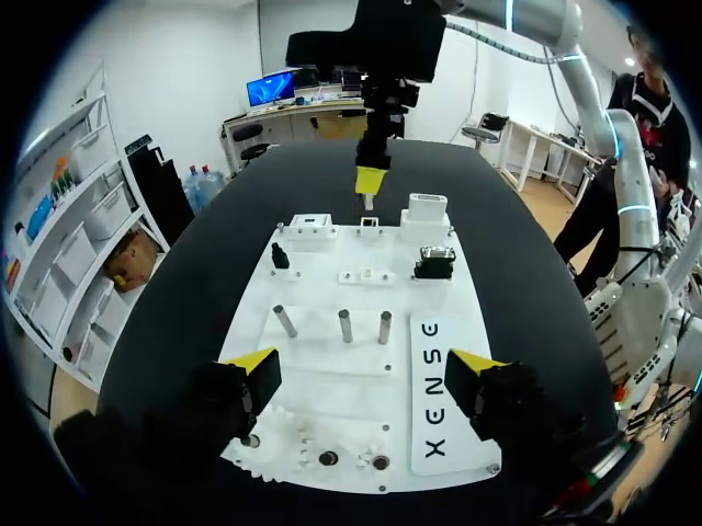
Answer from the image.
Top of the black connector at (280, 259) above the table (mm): 47
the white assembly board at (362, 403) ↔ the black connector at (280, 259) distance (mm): 161
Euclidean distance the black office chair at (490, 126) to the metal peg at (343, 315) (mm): 2083
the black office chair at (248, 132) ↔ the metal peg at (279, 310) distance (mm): 2284
